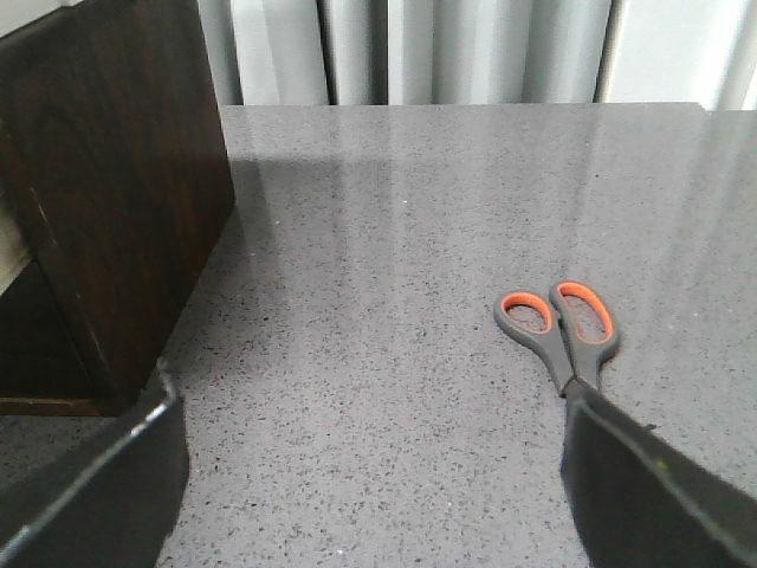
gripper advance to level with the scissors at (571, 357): 0.219 metres
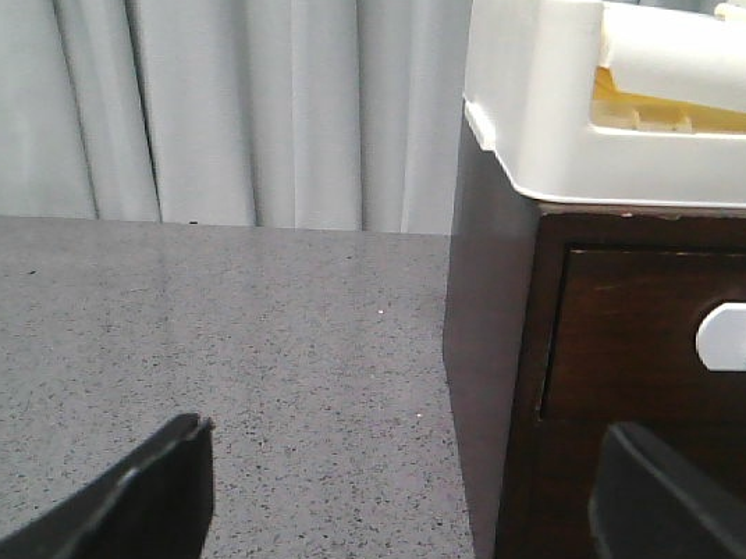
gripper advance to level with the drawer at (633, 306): 0.151 metres
